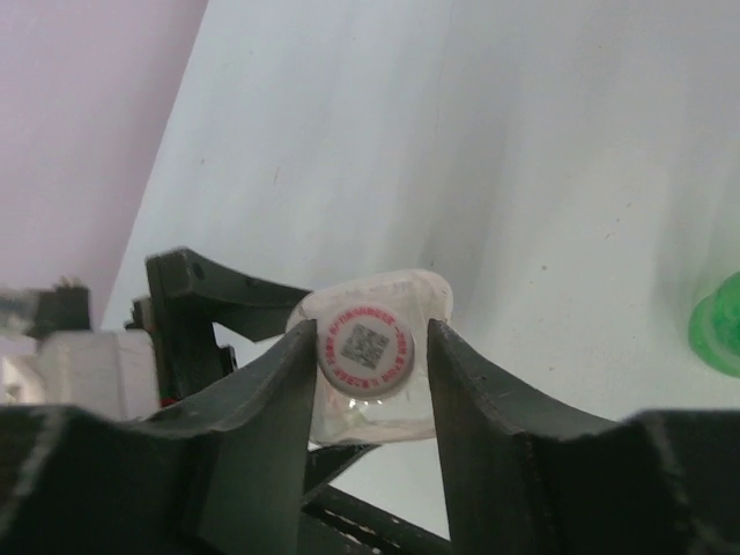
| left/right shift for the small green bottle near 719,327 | Right 19.8 centimeters. |
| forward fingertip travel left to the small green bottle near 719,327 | 5.9 centimeters. |
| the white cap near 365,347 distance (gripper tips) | 1.2 centimeters. |
